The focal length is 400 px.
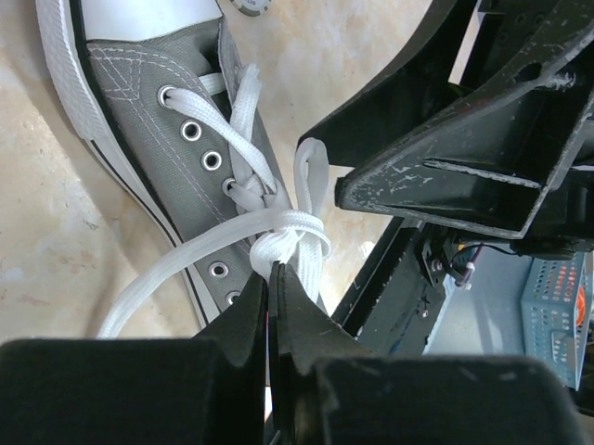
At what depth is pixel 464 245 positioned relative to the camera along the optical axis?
1.650 feet

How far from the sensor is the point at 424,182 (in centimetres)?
16.2

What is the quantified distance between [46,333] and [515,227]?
20.4 cm

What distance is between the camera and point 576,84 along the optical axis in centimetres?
15.0

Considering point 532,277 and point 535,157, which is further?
point 532,277

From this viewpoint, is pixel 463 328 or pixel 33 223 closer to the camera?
pixel 33 223

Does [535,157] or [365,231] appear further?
[365,231]

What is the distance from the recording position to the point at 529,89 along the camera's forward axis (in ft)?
0.474

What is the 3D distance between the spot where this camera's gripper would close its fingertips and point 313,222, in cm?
3.0

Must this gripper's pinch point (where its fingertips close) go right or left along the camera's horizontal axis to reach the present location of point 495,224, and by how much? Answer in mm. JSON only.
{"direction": "right", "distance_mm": 92}

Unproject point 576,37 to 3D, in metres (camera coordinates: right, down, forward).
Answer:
(0.094, -0.062, 0.139)

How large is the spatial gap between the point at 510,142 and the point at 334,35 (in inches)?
7.79

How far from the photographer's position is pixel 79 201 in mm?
173

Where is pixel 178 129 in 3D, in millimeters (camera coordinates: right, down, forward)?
(-49, -39, 163)

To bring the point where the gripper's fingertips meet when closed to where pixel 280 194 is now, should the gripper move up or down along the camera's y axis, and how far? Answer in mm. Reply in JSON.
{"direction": "up", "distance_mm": 32}

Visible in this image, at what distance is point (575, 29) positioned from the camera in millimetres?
141

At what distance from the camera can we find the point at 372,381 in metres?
0.032

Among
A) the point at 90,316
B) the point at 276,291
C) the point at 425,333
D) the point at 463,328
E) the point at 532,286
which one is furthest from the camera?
the point at 532,286

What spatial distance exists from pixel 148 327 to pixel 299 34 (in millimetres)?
218

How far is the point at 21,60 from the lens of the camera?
154 mm

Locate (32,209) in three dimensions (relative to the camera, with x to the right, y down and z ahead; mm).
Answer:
(-110, -6, 159)

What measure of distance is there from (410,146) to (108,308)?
0.500 ft

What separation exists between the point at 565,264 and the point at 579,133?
2.559 ft

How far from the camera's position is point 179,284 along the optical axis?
0.215 m

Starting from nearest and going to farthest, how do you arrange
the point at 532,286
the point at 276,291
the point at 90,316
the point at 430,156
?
the point at 276,291 < the point at 430,156 < the point at 90,316 < the point at 532,286

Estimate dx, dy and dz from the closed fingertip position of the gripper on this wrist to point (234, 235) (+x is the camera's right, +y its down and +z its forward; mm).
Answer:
(-18, -14, 20)

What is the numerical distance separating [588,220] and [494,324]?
0.339 metres
